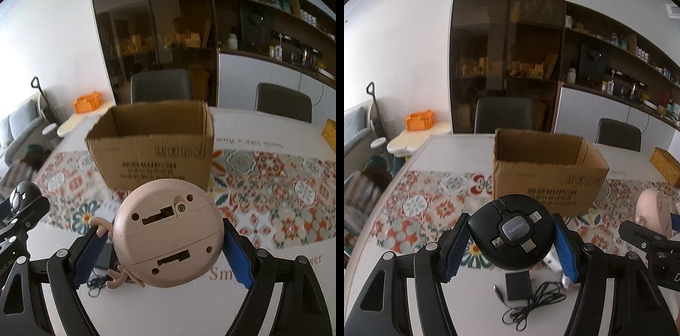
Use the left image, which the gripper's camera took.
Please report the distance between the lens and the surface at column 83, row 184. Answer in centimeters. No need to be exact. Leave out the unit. 40
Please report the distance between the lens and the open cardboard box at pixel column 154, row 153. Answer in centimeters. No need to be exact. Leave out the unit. 27
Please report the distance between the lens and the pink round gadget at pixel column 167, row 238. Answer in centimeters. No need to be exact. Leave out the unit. 8
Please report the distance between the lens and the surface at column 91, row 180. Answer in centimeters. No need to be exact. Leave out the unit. 40
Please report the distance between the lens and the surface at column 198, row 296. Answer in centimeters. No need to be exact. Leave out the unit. 19
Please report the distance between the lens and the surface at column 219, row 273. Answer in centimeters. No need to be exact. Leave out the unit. 22
